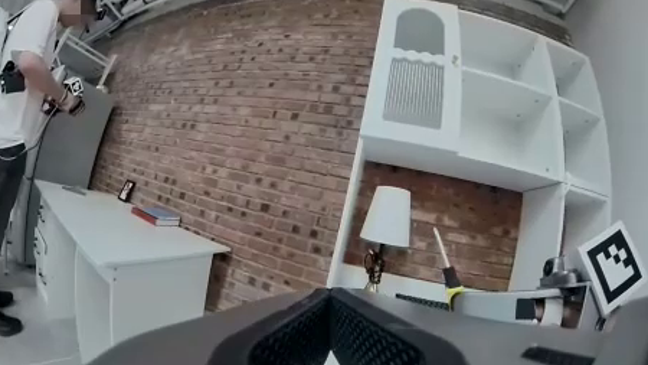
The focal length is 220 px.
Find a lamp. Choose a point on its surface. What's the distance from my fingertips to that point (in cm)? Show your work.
Where the fingertips would meet: at (341, 284), depth ~ 11.0 cm
Lamp: at (386, 227), depth ~ 62.4 cm
Forward = object depth - fingertip depth = 62.4 - 11.0 = 51.4 cm
Right of the fingertips ~ 16.9 cm
Down from the fingertips ~ 7.5 cm
Total distance = sqrt(forward**2 + right**2 + down**2) = sqrt(51.4**2 + 16.9**2 + 7.5**2) = 54.6 cm
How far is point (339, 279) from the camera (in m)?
0.799
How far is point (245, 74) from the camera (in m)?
1.167
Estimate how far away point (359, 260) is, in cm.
88.6
